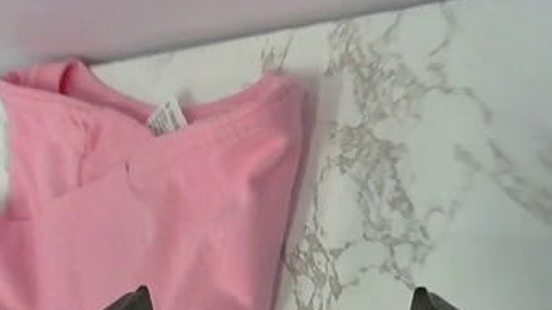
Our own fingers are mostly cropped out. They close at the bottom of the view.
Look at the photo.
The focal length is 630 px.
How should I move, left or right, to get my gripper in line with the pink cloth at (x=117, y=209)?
left

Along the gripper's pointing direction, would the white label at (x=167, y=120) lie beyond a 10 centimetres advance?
yes

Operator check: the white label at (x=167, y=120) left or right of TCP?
left

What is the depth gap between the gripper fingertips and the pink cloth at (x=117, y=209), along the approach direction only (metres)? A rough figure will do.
0.14 metres

